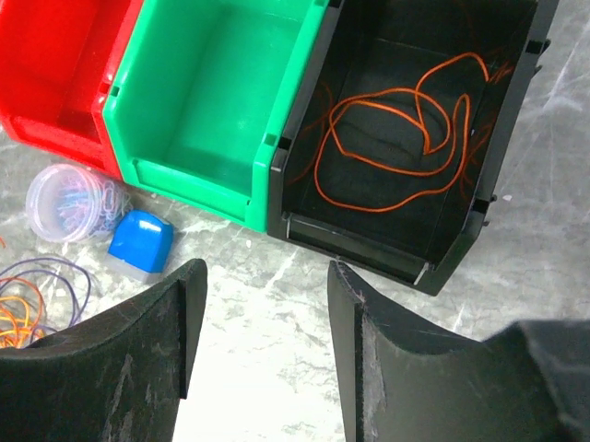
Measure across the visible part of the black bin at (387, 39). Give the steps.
Real size ≈ 11.7 cm
Edges: (304, 78), (504, 151)
Apparent size = √((504 − 304)² + (151 − 78)²) = 213 px
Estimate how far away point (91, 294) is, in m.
0.344
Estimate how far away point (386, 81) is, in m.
0.302
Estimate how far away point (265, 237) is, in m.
0.315
